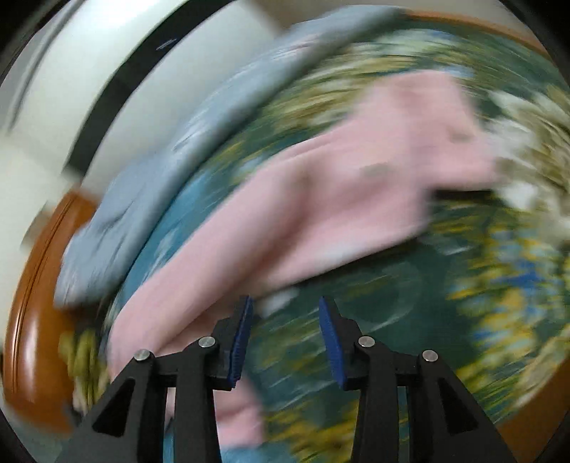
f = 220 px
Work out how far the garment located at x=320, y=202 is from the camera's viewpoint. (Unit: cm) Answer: The camera is 19.3 centimetres from the garment located at x=320, y=202.
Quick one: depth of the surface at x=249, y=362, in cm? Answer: 19.8 centimetres, roughly.
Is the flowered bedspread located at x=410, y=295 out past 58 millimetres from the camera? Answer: yes
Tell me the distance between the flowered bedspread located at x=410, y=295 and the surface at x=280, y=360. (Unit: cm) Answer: Roughly 12.4 centimetres in a straight line.
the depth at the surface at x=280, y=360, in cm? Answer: 17.9 centimetres.
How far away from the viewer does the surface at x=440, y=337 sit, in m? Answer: Close to 0.111 metres.
